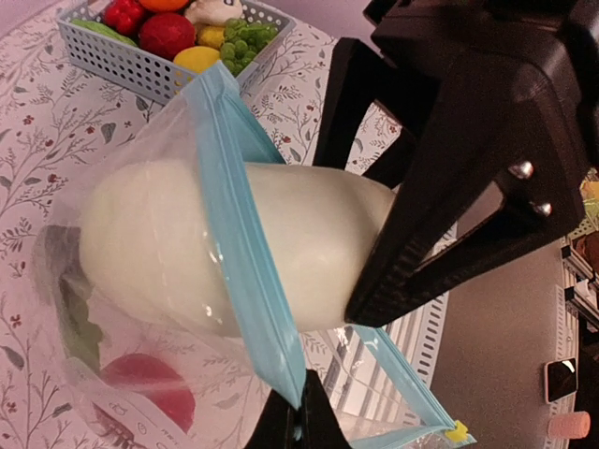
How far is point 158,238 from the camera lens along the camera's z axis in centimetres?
8.4

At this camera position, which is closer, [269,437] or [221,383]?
[269,437]

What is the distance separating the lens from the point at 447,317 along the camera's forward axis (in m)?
0.38

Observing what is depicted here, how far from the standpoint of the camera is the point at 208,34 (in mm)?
389

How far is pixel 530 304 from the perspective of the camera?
456mm

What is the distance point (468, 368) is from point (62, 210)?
1.756ft

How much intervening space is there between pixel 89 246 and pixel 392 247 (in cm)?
9.3

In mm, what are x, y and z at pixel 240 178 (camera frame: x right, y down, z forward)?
(-15, -11, 85)

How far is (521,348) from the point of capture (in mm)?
409

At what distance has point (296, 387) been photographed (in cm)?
7.4

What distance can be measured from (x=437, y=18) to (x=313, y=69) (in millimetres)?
484

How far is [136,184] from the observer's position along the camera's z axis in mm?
88

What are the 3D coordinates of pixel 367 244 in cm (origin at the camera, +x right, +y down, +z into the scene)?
(2.1, 0.7, 9.1)

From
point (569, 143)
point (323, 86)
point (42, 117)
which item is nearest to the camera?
point (569, 143)

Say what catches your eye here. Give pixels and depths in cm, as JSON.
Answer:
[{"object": "white radish", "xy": [281, 253], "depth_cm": 8.5}, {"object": "zipper", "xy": [244, 253], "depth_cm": 7.9}, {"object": "zip-top bag", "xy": [103, 374], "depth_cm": 23.0}]

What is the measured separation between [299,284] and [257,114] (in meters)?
0.38

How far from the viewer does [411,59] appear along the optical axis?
85 millimetres

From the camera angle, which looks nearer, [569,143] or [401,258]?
[569,143]
